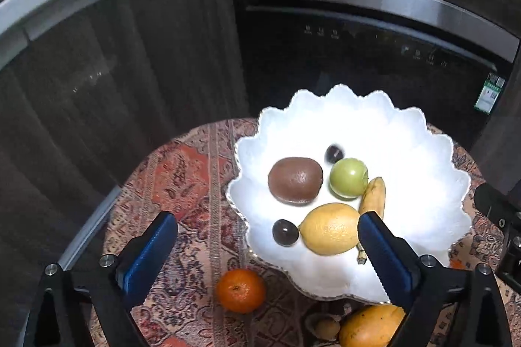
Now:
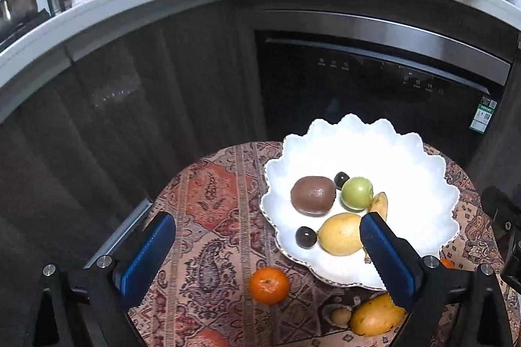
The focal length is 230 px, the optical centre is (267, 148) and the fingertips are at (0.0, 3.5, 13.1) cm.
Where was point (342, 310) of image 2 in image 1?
[329, 321]
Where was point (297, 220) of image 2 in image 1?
[275, 210]
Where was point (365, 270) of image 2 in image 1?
[359, 274]
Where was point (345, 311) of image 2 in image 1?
[332, 323]
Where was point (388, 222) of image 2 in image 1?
[385, 218]
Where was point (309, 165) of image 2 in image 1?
[291, 144]
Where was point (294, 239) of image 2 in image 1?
[271, 234]
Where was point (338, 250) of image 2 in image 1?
[324, 249]
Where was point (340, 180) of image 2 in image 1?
[332, 158]
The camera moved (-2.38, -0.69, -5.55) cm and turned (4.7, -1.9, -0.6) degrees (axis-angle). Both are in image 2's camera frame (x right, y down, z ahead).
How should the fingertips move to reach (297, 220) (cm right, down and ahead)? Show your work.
Same point in image 1: (275, 210)
Lens distortion: small
Without the rotation = (275, 210) rotated by (-4.7, 1.9, 0.6) degrees = (282, 231)
Disparity in x = 282 - 297 = -15 px
Pixels from centre = 282 - 267 = 15 px
Depth = (focal length * move right - pixels from centre * move ahead) / disparity = (230 * (-2.38) - 15 * (-5.55)) / (-15) = (-547.4 - (-83.25)) / (-15) = -464.15 / (-15) = 30.9 cm
Right of the camera ≈ 4.2 cm
Down from the camera ≈ 10.0 cm
Offset = (right, down, depth) - fingertips = (4.2, 10.0, 30.9) - (0.0, 3.5, 13.1) = (4.2, 6.5, 17.8) cm
Would the fingertips close on that exact spot? no
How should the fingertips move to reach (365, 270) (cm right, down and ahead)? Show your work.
Same point in image 1: (359, 274)
Lens distortion: too large to triangulate
Depth ≈ 24.6 cm
Right of the camera ≈ 12.6 cm
Down from the camera ≈ 15.6 cm
Offset = (right, down, depth) - fingertips = (12.6, 15.6, 24.6) - (0.0, 3.5, 13.1) = (12.6, 12.1, 11.5) cm
Would the fingertips close on that exact spot? no
